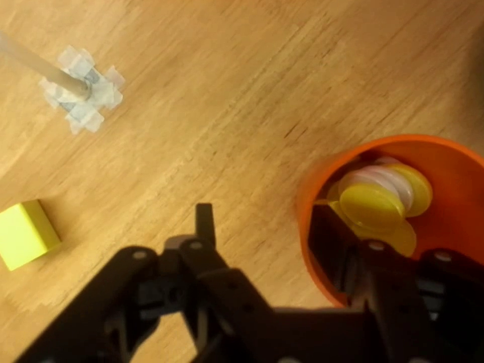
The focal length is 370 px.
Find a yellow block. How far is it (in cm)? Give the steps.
Location: (21, 234)
Endpoints: (7, 208), (36, 258)
Size in pixels = sqrt((36 - 7)^2 + (258 - 208)^2) = 58 px
Real size: about 3.5 cm
Distance = focal length * real size / size in pixels = 370 * 3.5 / 58 = 22.3 cm
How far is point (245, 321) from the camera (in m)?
0.083
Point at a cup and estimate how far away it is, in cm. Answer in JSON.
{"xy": [473, 186], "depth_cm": 14.5}
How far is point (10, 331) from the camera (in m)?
0.264
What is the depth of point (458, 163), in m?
0.142
